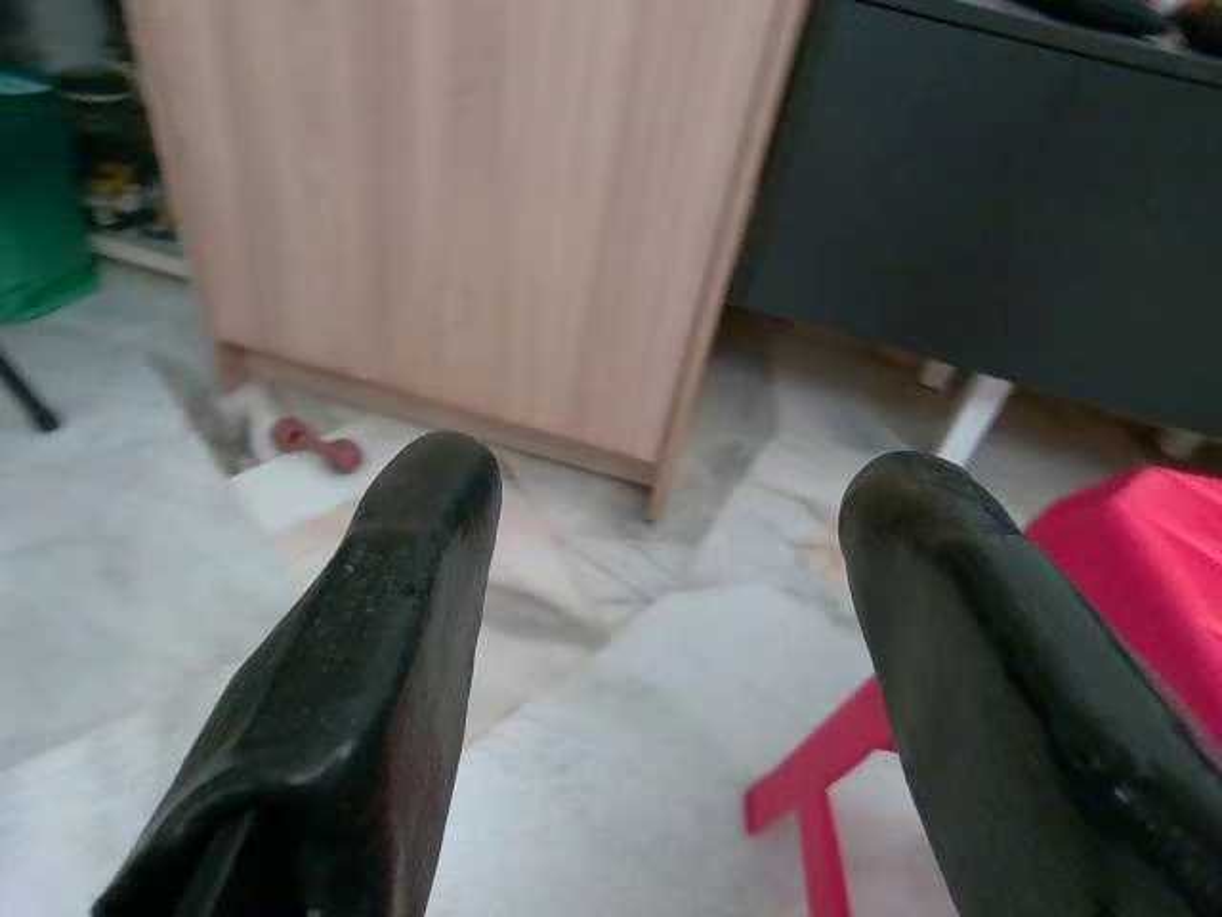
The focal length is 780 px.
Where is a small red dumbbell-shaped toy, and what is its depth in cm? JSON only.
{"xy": [294, 434], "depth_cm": 89.5}
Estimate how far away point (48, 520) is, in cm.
78.4
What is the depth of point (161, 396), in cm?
93.0
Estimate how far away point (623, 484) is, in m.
0.95
